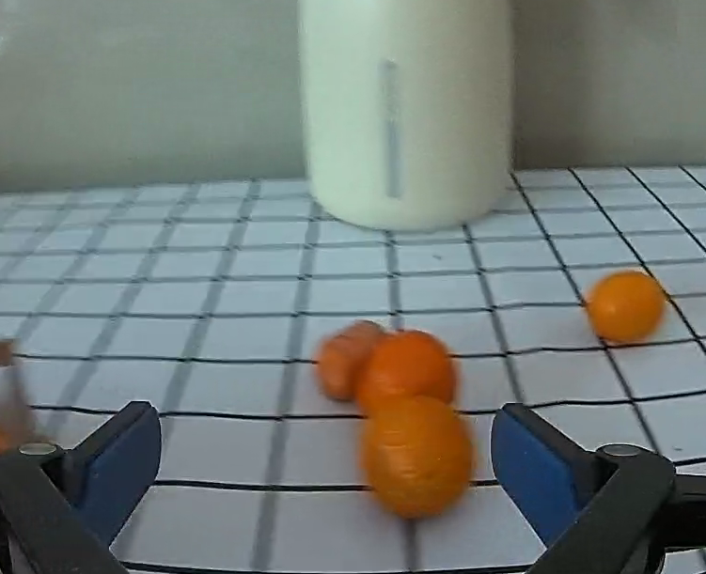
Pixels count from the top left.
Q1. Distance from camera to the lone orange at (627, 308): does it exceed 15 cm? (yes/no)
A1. Yes.

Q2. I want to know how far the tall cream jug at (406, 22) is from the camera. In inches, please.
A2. 14.3 in.

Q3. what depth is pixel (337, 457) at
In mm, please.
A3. 251 mm.

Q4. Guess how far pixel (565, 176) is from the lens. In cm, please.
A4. 49.6 cm.

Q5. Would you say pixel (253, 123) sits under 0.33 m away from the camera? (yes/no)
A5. No.

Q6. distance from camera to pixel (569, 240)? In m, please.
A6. 0.404 m.

